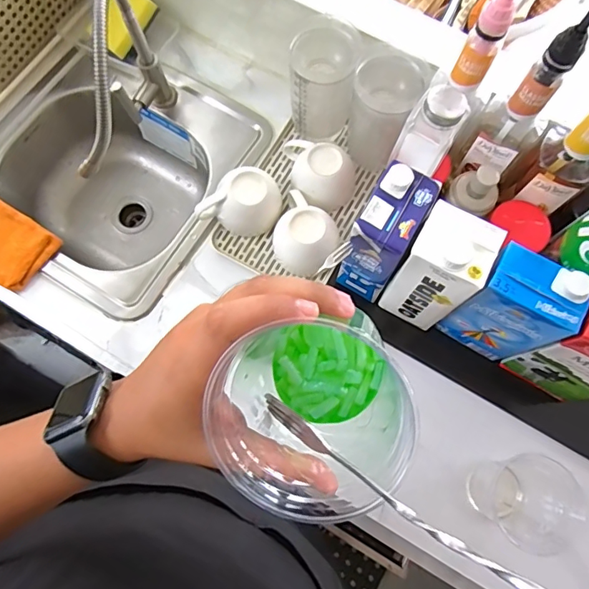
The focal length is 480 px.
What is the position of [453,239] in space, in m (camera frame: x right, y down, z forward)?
(0.157, -0.054, 0.470)

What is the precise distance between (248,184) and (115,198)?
332mm

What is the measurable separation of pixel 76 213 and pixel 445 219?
639 millimetres

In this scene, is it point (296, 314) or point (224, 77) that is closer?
point (296, 314)

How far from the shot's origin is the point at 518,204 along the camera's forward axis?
0.57m

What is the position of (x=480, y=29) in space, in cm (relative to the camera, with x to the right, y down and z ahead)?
(18.0, -25.6, 45.0)

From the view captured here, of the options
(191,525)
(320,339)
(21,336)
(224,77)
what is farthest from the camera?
(21,336)

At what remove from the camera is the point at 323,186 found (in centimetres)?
64.3

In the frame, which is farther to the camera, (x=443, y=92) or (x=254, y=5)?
(x=254, y=5)

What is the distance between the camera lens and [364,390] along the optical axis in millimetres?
307

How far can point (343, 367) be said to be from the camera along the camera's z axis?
1.018 feet

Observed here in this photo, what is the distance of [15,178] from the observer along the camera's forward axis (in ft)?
2.51

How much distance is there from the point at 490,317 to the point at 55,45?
767 mm

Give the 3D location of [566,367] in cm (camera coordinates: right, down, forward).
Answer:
(29.7, 7.9, 52.6)

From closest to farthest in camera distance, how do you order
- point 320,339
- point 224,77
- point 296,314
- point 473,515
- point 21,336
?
point 296,314 < point 320,339 < point 473,515 < point 224,77 < point 21,336

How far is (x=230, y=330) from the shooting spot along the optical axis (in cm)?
21.8

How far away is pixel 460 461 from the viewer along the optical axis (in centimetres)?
62.3

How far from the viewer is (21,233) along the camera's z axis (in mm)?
662

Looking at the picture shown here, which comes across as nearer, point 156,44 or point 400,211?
point 400,211

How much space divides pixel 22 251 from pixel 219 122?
13.43 inches

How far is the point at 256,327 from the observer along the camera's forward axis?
0.22 metres

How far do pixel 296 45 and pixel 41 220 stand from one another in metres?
0.51

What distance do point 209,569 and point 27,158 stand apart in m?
0.70
